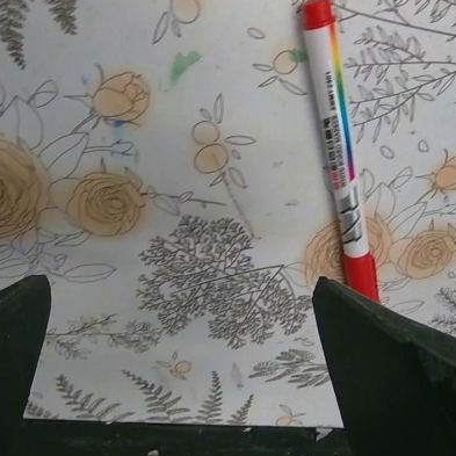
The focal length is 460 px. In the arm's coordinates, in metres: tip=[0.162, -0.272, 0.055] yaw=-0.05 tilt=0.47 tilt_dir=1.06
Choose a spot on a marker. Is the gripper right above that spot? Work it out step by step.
Marker: at (319, 21)
Where the gripper would land: (162, 240)
Error right in the image ≈ 0.050 m
Error up in the image ≈ 0.080 m
Image right, in the arm's axes = (cos(yaw), sin(yaw)) = (cos(-0.05), sin(-0.05)) = (0.999, -0.050)
Image up, in the arm's axes = (-sin(yaw), cos(yaw)) = (0.050, 0.999)
Move = error right × image right + error up × image up = 0.050 × (0.999, -0.050) + 0.080 × (0.050, 0.999) = (0.054, 0.077) m
New position = tip + move = (0.162, -0.272) + (0.054, 0.077) = (0.216, -0.195) m
Length of the move = √(0.054² + 0.077²) = 0.094 m
Lined up (within 0.02 m)? 0.094 ≥ 0.02, so no
